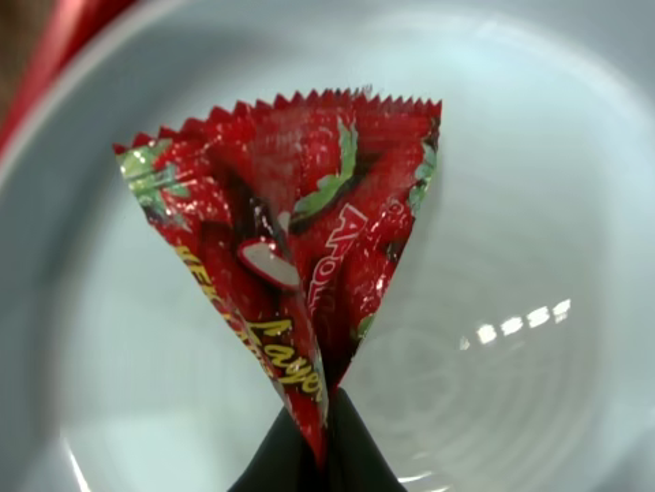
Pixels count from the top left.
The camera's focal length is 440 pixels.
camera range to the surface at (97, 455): 107 millimetres.
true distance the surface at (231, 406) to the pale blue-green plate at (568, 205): 97 millimetres.
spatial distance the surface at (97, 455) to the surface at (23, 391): 24 millimetres.
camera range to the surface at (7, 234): 89 millimetres.
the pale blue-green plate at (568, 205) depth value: 110 millimetres.
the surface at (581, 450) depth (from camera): 132 millimetres.
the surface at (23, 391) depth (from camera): 99 millimetres.
